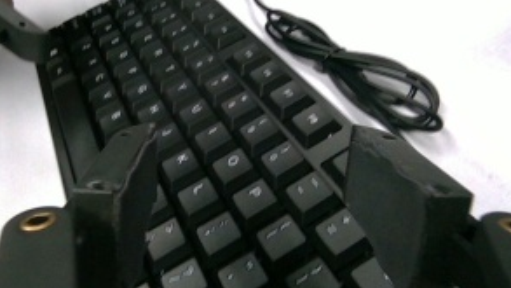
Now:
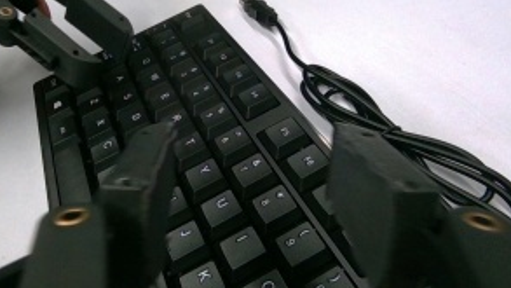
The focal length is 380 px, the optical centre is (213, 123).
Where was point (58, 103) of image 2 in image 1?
[54, 52]
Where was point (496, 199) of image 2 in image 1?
[417, 95]
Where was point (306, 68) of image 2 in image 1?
[269, 12]
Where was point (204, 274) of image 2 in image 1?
[184, 159]
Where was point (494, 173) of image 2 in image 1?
[415, 74]
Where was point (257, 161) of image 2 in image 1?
[226, 77]
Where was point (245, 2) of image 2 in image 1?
out of view
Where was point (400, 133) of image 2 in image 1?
[344, 53]
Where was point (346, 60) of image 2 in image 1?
[305, 5]
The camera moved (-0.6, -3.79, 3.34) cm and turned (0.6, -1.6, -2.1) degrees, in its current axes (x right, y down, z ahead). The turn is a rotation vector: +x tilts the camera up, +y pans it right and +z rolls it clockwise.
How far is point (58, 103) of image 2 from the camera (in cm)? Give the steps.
Same point in image 1: (54, 52)
Lens distortion: small
Without the rotation = (54, 52) rotated by (-0.6, 1.6, 2.1) degrees = (69, 51)
Shift in y = 51 - 103 = -52 px
Pixels from centre = 51 - 123 = -72 px
Depth = (focal length * move down - pixels from centre * move ahead) / shift = (380 * (-3.79) - (-72) * 3.34) / (-52) = (-1440.2 - (-240.48)) / (-52) = -1199.72 / (-52) = 23.1 cm
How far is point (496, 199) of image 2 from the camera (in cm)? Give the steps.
Same point in image 1: (417, 95)
Lens distortion: small
Without the rotation = (417, 95) rotated by (-0.6, 1.6, 2.1) degrees = (432, 106)
Shift in y = 106 - 199 = -93 px
Pixels from centre = 106 - 123 = -17 px
Depth = (focal length * move down - pixels from centre * move ahead) / shift = (380 * (-3.79) - (-17) * 3.34) / (-93) = (-1440.2 - (-56.78)) / (-93) = -1383.42 / (-93) = 14.9 cm
